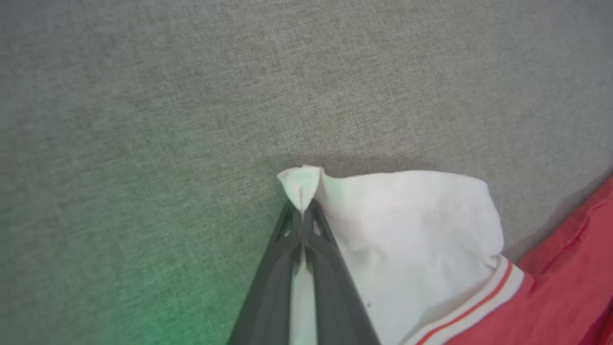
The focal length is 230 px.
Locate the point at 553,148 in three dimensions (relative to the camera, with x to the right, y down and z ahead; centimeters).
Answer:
(17.5, -2.5, 15.7)

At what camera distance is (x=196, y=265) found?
0.079 metres

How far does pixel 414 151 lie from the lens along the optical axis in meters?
0.111

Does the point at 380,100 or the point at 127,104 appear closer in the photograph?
the point at 127,104

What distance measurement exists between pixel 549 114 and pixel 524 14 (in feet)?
0.234

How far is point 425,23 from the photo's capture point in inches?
4.59

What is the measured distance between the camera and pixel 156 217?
0.246ft

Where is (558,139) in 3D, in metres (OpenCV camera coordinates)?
(0.183, -0.032, 0.160)

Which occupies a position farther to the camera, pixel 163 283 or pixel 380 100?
pixel 380 100

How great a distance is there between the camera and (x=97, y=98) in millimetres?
70

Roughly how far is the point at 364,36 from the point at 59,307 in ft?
0.491

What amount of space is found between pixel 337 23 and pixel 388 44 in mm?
27

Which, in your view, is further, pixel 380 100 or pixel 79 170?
pixel 380 100

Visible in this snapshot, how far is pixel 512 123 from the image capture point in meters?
0.139

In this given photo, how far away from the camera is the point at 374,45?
105 mm

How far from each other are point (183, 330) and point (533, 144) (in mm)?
217

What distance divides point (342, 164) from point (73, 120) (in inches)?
3.60

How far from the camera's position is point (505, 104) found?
0.136 metres

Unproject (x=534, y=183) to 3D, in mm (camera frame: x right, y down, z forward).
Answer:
(151, -1, 149)

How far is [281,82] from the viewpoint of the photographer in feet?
0.294

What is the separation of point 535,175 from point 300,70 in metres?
0.168
